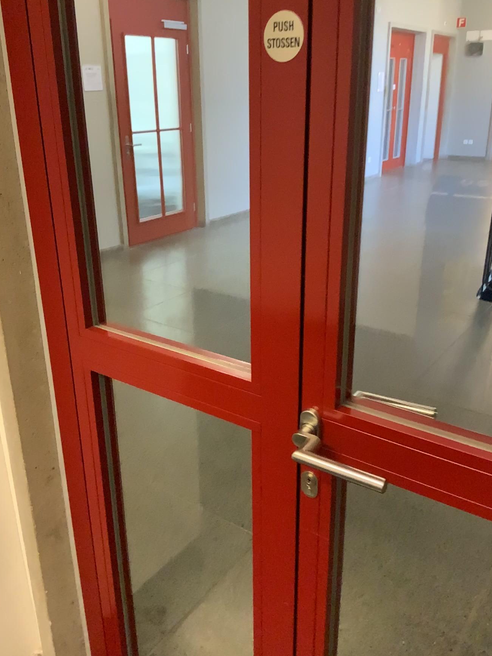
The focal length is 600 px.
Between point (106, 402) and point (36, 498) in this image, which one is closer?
point (106, 402)

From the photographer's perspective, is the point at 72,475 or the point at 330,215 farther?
the point at 72,475

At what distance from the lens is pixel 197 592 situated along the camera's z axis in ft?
6.59

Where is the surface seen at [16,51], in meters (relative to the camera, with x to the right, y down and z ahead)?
(-0.42, -0.50, 1.08)

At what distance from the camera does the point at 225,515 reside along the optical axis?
7.76 feet

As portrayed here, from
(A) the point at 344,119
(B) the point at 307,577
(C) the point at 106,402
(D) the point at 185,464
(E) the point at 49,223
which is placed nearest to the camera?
(A) the point at 344,119

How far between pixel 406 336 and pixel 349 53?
336 cm

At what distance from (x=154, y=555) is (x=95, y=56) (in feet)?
5.09

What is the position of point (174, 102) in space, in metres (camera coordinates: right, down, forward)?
(-0.20, -0.63, 1.66)

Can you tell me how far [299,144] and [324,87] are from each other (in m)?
0.09

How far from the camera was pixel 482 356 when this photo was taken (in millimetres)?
3624

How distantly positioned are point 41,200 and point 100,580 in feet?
3.06

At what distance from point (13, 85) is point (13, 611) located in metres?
1.30

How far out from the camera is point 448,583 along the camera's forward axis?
79.9 inches

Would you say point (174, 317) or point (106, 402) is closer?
point (106, 402)

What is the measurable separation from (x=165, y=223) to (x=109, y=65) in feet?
1.52

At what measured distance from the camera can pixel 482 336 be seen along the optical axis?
3.90 meters

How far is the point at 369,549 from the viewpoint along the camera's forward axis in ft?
7.12

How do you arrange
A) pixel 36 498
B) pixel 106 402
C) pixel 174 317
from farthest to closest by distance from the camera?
pixel 174 317 > pixel 36 498 > pixel 106 402

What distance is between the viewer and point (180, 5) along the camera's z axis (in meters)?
1.62

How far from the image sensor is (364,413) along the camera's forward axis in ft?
2.96

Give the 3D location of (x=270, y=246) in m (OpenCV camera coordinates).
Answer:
(0.04, -0.12, 0.87)

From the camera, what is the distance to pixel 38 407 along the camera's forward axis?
1.34 meters
